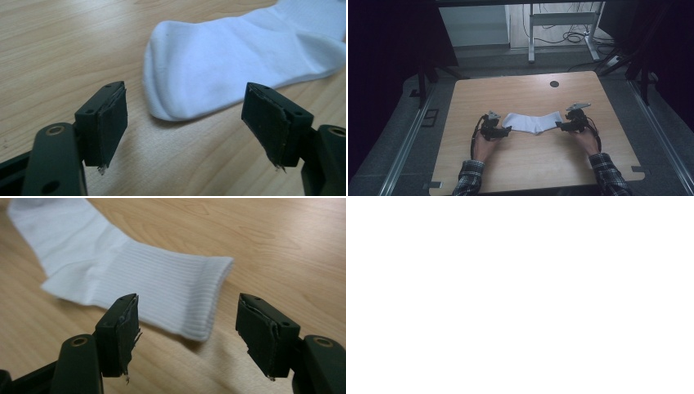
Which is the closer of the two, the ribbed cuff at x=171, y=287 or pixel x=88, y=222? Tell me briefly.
The ribbed cuff at x=171, y=287, it seems.
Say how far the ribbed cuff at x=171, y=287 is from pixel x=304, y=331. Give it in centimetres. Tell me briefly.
Somewhere around 10.7 cm.
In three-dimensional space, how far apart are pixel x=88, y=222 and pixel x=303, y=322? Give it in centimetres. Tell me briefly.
22.5 cm
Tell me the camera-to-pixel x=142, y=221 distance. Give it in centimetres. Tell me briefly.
It's about 20.1 cm away.
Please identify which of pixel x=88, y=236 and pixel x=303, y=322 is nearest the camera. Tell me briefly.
Pixel x=303, y=322 is closer to the camera.
